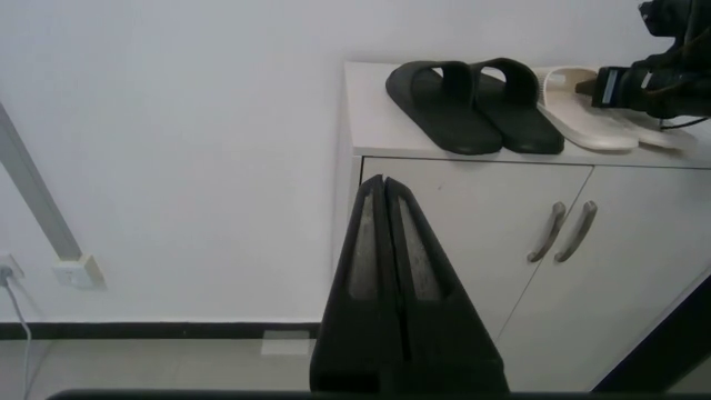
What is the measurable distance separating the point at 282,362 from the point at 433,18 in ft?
2.985

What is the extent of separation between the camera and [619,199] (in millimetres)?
442

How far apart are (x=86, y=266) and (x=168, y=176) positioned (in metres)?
0.320

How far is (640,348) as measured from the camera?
648 mm

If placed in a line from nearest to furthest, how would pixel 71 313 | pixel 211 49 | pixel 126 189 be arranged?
1. pixel 211 49
2. pixel 126 189
3. pixel 71 313

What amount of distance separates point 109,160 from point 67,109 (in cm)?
10.7

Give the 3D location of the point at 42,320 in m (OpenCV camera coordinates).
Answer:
(-0.809, 0.307, 0.941)

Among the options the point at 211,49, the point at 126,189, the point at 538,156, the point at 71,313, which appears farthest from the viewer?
the point at 71,313

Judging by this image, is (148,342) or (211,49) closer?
(211,49)

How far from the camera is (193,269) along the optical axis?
86.9 centimetres

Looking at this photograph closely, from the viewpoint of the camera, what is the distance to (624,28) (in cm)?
63.6

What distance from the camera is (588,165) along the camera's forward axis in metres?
0.409

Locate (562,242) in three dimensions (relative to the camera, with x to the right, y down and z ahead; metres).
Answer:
(0.282, 0.052, 0.477)

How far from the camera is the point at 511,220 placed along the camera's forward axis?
0.446 meters

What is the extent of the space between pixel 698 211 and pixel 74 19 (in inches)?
36.97

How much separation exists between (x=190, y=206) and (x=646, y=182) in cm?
77.1

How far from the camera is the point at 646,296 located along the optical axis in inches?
22.18

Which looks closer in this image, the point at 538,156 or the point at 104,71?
the point at 538,156

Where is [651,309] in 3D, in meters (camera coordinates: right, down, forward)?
(0.498, 0.175, 0.586)

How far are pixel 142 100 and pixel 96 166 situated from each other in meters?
0.179

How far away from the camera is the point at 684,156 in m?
0.423

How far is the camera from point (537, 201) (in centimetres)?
43.2

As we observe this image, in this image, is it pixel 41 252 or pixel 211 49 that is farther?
pixel 41 252
